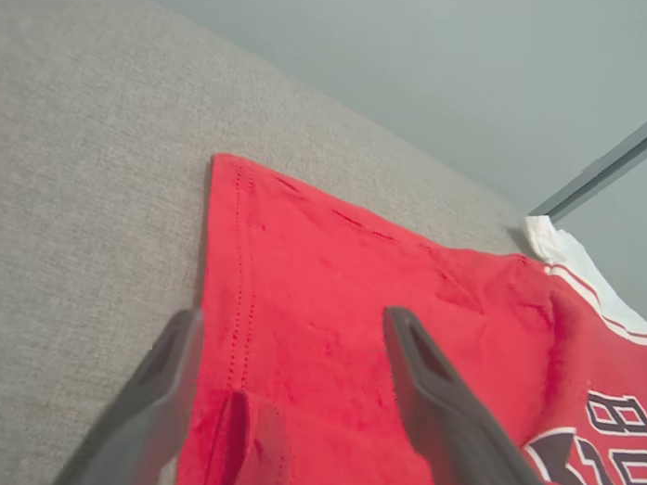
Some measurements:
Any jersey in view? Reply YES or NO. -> YES
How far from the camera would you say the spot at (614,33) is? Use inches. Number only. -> 24.9
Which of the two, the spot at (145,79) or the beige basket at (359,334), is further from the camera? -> not in view
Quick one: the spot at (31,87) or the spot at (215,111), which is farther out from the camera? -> spot at (215,111)
